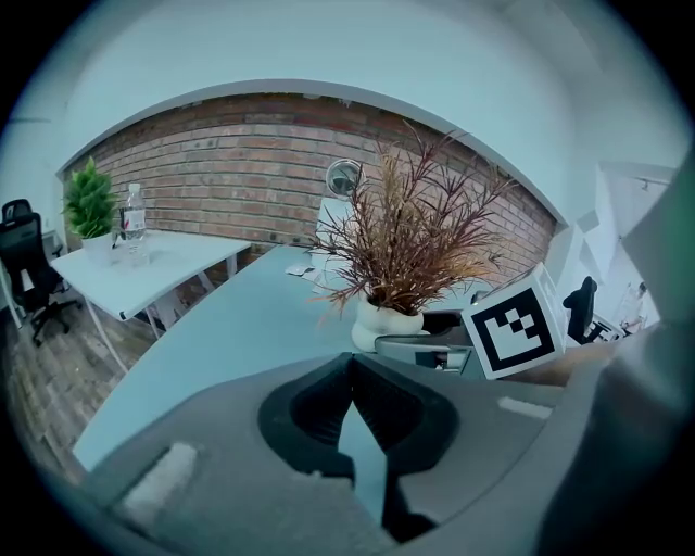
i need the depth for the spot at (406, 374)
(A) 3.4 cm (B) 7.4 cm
B
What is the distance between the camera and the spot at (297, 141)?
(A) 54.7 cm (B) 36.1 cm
A
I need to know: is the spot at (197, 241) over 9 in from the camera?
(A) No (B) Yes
B
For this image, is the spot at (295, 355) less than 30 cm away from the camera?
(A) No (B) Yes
B
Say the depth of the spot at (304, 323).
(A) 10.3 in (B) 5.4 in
A
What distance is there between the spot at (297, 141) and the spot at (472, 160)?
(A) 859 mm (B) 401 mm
A
